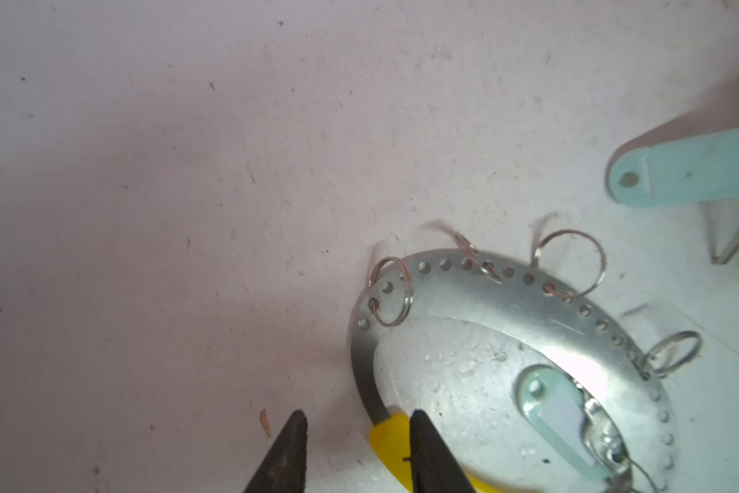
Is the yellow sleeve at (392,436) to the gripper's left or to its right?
From what I can see, right.
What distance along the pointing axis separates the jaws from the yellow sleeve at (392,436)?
1.2 centimetres forward.
